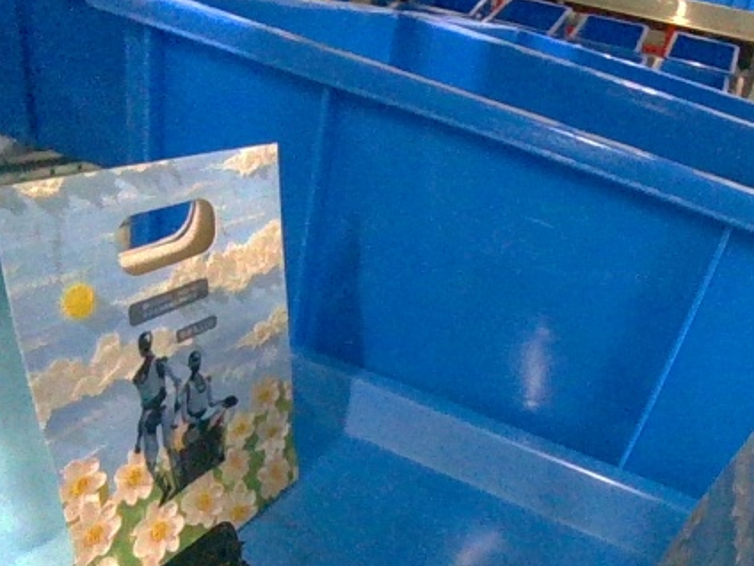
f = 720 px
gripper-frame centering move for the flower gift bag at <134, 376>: 12 cm to the left; 4 cm down
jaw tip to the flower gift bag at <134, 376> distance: 18 cm
